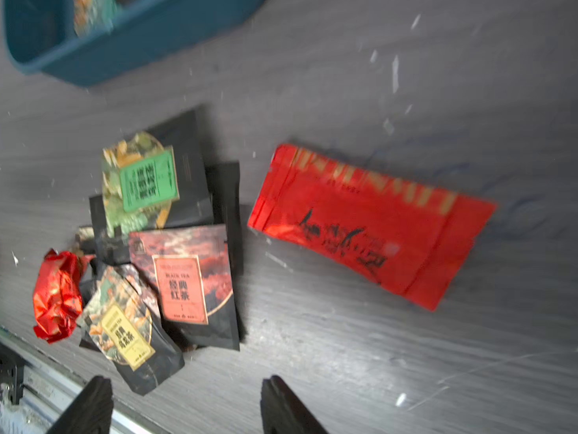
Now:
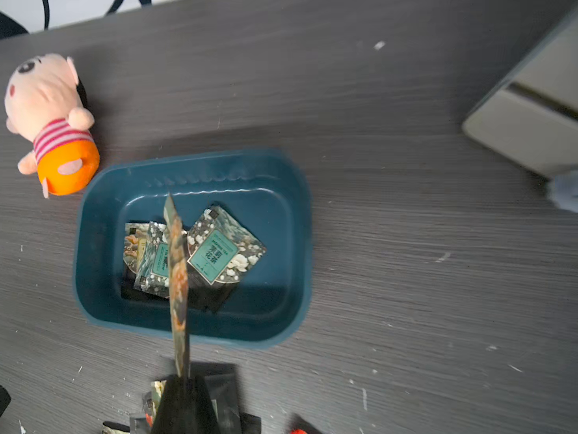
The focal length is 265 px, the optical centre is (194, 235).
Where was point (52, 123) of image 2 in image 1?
out of view
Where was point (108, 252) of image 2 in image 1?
[55, 25]
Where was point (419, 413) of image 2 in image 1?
[498, 51]
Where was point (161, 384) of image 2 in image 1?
[118, 151]
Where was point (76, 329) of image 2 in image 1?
[46, 144]
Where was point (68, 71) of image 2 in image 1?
out of view
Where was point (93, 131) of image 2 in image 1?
out of view
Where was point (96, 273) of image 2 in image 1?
[39, 43]
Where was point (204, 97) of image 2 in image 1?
out of view
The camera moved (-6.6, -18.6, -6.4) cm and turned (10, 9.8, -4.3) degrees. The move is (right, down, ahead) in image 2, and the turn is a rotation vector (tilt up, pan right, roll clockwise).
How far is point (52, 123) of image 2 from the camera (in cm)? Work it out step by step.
In image 1: out of view, so can't triangulate
Depth by eye ≈ 34.1 cm
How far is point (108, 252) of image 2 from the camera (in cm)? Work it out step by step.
In image 1: (55, 25)
Lens distortion: small, but non-square pixels can throw off triangulation
Depth by eye ≈ 34.0 cm
